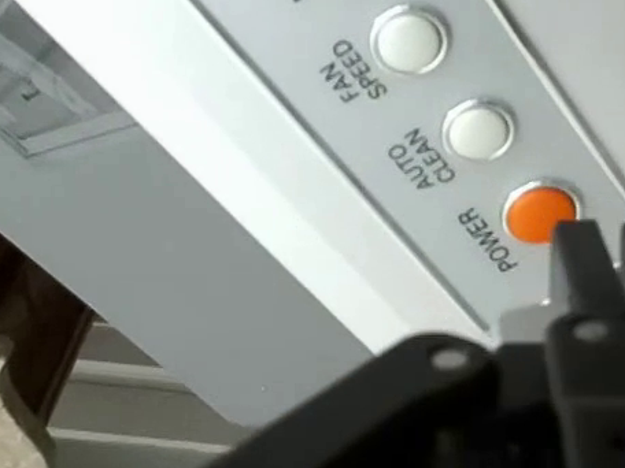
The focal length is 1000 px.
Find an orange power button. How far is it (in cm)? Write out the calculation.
Location: (527, 210)
Edge pixels: (511, 234), (563, 190)
Apparent size = sqrt((563 - 511)^2 + (234 - 190)^2) = 68 px
Physical size: about 1.5 cm
Distance = focal length * physical size / apparent size = 1000 * 1.5 / 68 = 22.1 cm
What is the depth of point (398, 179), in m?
0.211
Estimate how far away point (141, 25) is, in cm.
18.7
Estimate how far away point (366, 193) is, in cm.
21.3
